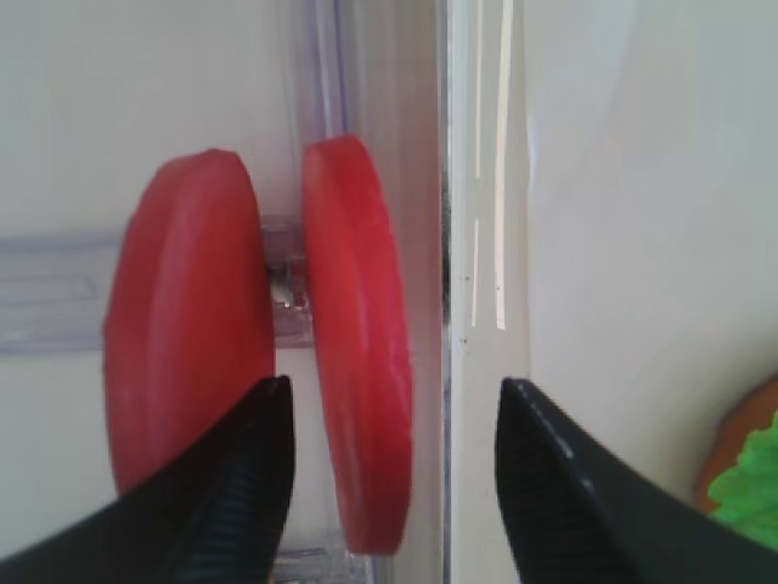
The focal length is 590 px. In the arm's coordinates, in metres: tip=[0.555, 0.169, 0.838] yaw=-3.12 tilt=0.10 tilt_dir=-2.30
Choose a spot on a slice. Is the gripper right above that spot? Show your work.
Slice: pixel (355, 282)
Going straight down, the gripper lands at: (395, 403)
Gap right in the picture: about -0.008 m
Gap up in the picture: about 0.034 m
Picture right, in the arm's axes = (cos(yaw), sin(yaw)) = (cos(-3.12), sin(-3.12)) = (-1.000, -0.022)
Picture up, in the arm's axes = (-sin(yaw), cos(yaw)) = (0.022, -1.000)
Move = gap right * picture right + gap up * picture up = -0.008 * (-1.000, -0.022) + 0.034 * (0.022, -1.000) = (0.009, -0.034) m
Goal = tip + move = (0.555, 0.169) + (0.009, -0.034) = (0.564, 0.135) m
Distance to move = sqrt(0.009^2 + (-0.034)^2) = 0.035 m
Lined up (within 0.02 m)? 0.035 >= 0.02, so no
